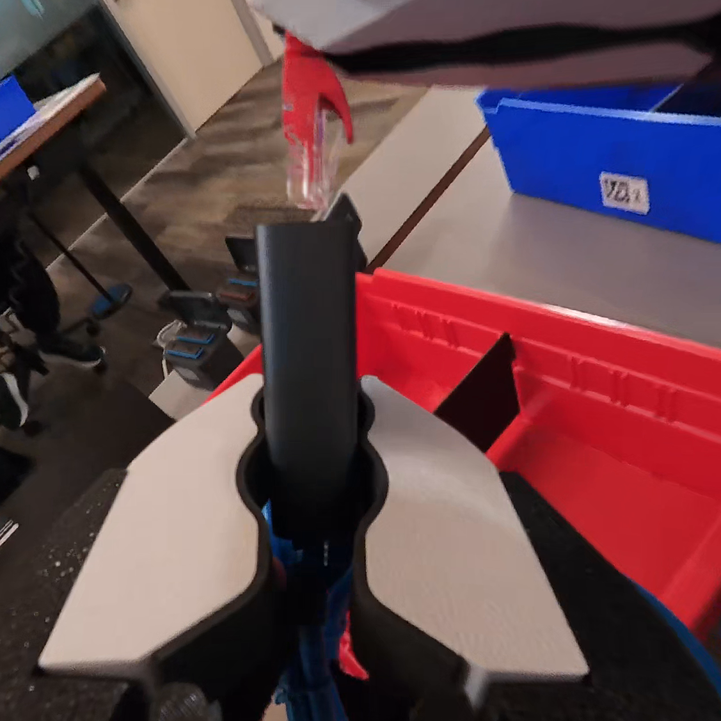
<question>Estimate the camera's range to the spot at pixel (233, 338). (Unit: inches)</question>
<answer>23.7 in</answer>
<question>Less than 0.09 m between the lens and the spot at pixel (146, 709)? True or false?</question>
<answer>true</answer>
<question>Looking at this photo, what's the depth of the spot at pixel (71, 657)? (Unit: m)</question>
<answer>0.056 m</answer>
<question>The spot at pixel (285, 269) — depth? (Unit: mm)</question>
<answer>88 mm</answer>
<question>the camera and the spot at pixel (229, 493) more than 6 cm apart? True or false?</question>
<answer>true</answer>
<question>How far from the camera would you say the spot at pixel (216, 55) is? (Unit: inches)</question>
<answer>160.9 in</answer>
